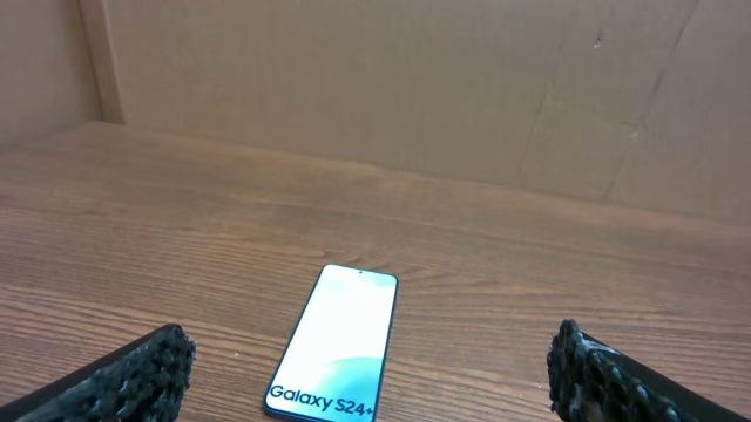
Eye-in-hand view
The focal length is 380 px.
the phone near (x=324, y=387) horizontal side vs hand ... Left.
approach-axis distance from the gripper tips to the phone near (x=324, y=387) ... 11.0 cm.
